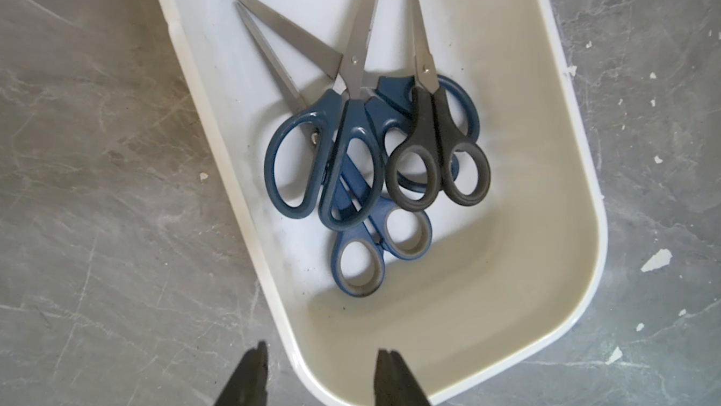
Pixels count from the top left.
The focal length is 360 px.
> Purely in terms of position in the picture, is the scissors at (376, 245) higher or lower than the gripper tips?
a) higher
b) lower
a) higher
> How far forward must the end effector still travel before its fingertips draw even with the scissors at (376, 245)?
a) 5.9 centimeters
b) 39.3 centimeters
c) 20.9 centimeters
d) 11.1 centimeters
d) 11.1 centimeters
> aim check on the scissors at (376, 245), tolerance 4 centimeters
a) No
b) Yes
a) No
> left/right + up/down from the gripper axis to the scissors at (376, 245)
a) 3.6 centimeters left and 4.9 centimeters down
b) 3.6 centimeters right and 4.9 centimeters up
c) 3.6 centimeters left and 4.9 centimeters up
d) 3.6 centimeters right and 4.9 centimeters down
d) 3.6 centimeters right and 4.9 centimeters down
